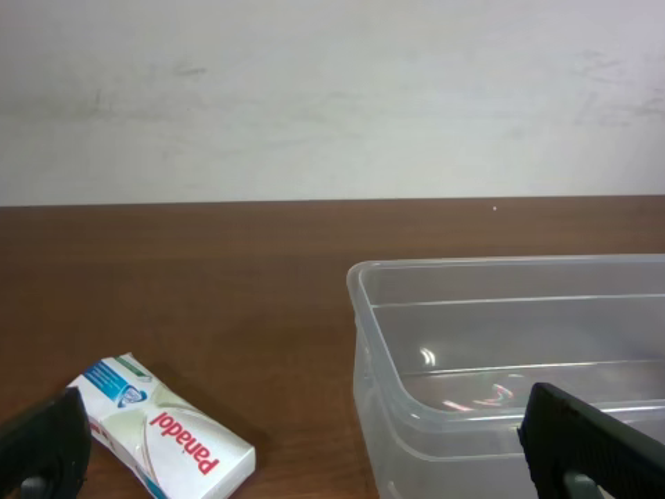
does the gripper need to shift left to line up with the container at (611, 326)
Nope.
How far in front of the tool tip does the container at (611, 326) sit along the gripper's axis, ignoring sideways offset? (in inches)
8.4 inches.
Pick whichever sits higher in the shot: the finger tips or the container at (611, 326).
The container at (611, 326).
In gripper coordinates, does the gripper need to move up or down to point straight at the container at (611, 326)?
Down.
